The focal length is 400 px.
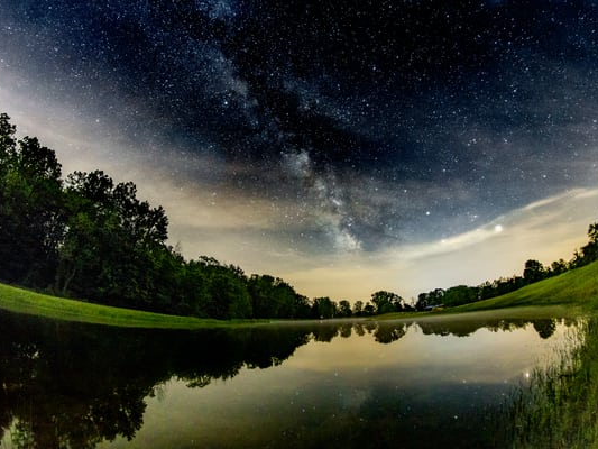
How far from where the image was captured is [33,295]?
142ft

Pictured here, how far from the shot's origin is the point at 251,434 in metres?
10.2

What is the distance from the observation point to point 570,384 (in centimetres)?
1140

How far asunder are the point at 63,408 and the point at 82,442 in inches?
117

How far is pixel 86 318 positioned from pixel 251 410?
36.5m

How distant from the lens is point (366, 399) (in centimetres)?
1392

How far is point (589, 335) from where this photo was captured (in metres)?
17.3

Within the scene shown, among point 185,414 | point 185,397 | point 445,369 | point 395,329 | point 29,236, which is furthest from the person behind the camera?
point 29,236

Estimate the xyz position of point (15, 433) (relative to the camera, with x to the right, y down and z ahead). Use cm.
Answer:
(-650, 479, 907)

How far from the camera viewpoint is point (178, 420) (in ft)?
37.9

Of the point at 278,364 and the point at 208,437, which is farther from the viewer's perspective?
the point at 278,364

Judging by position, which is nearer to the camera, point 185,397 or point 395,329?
point 185,397

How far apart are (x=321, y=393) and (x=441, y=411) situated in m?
4.91

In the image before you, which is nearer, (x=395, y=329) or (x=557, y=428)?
(x=557, y=428)

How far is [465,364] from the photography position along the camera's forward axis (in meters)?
19.8

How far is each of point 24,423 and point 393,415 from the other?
9.67 m

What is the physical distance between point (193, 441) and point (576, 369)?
11718 mm

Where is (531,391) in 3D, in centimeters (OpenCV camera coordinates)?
(679, 488, 1183)

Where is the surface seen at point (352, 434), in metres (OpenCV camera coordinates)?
(1.35, 5.29, 10.10)

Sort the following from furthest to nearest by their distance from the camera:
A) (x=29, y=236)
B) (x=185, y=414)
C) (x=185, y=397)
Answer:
(x=29, y=236)
(x=185, y=397)
(x=185, y=414)

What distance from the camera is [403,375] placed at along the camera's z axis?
18371 mm

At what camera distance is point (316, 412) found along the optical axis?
40.7ft

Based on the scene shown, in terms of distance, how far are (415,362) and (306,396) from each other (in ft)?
32.8
